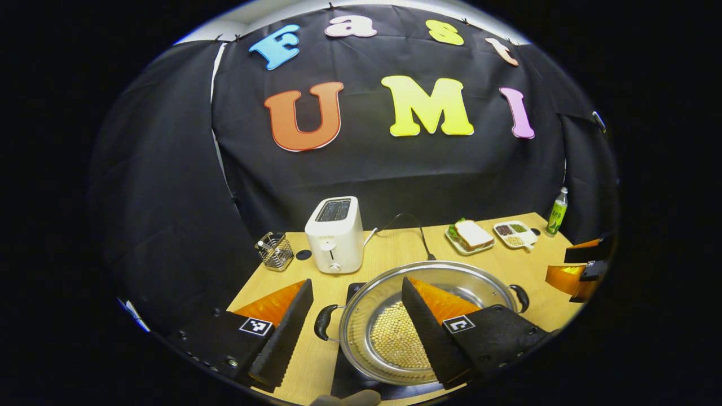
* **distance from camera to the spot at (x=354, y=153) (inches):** 24.0
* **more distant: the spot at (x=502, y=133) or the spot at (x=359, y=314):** spot at (x=502, y=133)
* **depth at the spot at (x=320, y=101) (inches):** 20.9
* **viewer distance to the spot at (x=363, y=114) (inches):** 21.8
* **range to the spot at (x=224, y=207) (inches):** 23.6
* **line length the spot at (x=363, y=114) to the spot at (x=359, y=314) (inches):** 25.1
